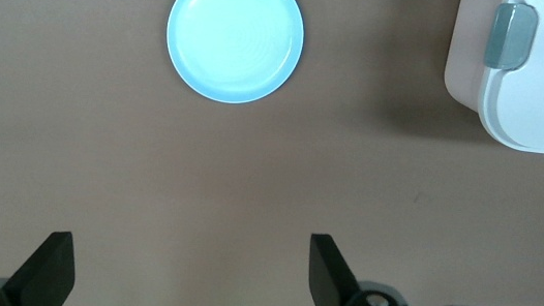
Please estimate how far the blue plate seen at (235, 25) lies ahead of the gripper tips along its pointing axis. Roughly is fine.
Roughly 16 inches ahead of the tips.

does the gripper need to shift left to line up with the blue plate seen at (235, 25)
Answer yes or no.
no

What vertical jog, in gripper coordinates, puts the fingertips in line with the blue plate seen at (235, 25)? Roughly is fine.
Shift 5 inches up.

